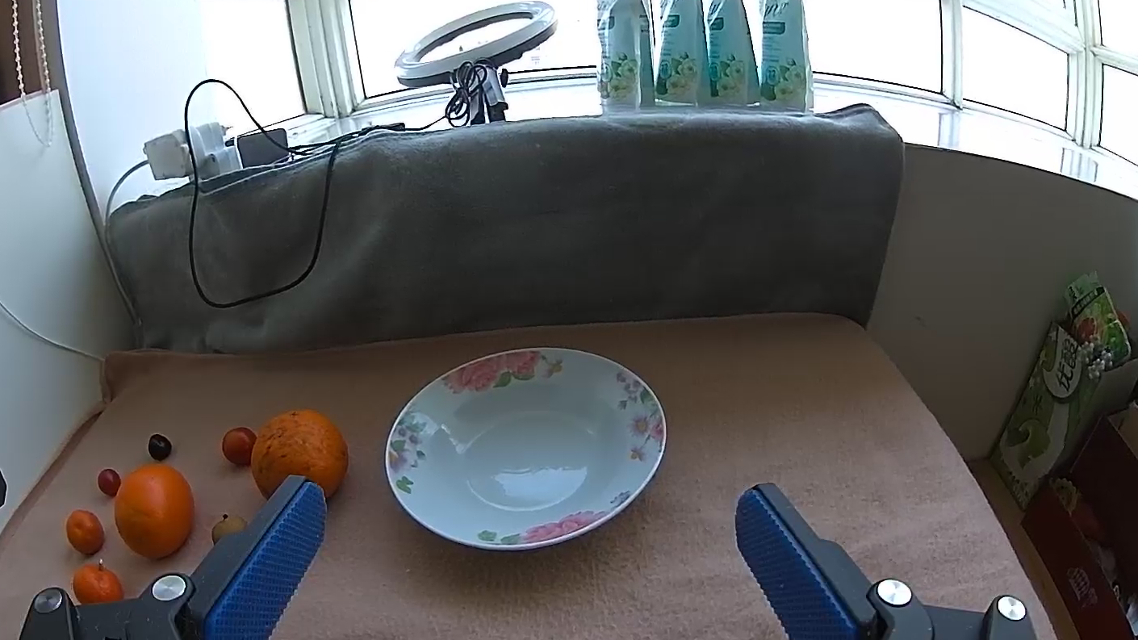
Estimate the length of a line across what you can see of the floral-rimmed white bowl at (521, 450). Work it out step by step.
True size ≈ 17.7 cm
Edges: (387, 476), (663, 421)
Apparent size = sqrt((663 - 387)^2 + (476 - 421)^2) = 281 px
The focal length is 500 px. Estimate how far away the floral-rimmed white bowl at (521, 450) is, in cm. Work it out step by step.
Distance from the camera = focal length * true size / apparent size = 500 * 17.7 / 281 = 31.5 cm
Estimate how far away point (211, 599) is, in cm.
6.1
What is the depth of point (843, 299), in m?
0.40
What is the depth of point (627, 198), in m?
0.37
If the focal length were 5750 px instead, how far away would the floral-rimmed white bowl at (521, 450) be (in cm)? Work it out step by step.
Distance from the camera = focal length * true size / apparent size = 5750 * 17.7 / 281 = 362.2 cm
